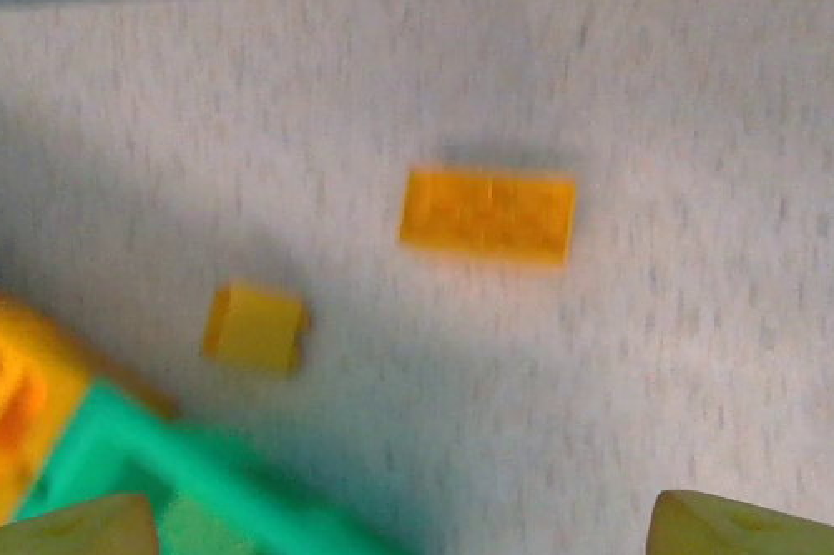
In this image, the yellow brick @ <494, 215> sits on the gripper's right.
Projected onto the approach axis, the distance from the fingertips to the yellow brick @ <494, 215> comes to 16.2cm.
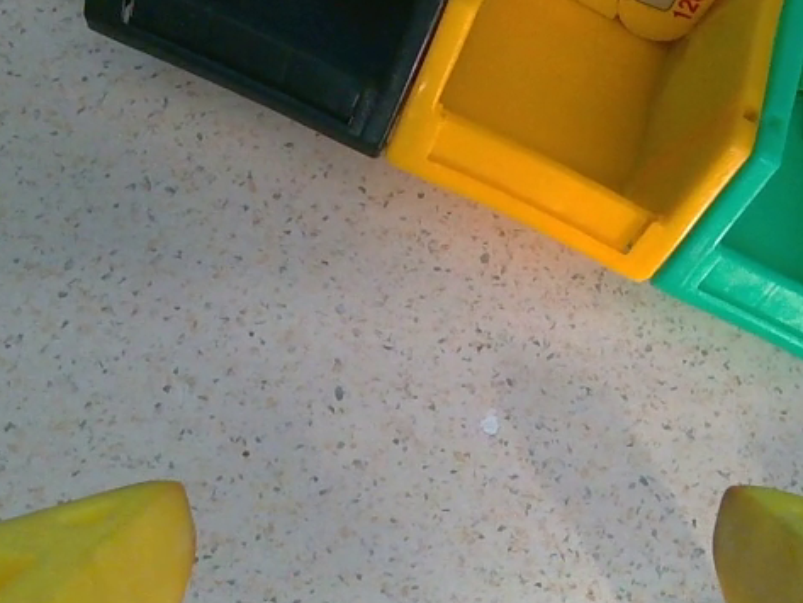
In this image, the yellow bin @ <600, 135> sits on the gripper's right.
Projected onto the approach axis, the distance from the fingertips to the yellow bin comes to 24.6cm.
